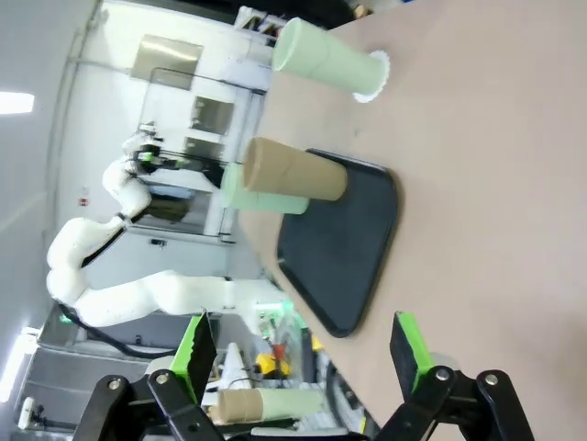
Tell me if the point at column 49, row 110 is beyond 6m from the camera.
No.
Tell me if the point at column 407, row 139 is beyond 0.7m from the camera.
No.
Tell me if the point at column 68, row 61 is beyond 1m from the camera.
Yes.
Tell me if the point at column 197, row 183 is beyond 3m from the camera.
Yes.
